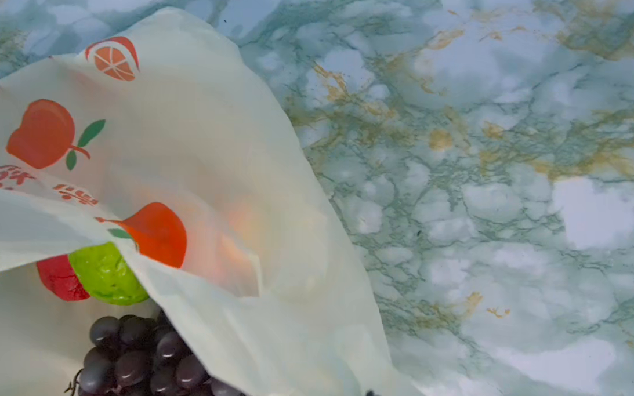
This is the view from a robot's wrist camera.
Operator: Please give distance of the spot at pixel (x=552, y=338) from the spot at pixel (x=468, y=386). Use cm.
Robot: 5.8 centimetres.
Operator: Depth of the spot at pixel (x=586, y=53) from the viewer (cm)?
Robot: 23.0 centimetres.
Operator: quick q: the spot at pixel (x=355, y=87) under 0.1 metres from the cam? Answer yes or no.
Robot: No.
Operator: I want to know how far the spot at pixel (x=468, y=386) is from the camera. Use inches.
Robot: 9.2 inches.
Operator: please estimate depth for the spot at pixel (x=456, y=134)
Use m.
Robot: 0.253 metres.
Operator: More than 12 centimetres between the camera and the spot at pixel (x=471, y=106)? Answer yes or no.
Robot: Yes.
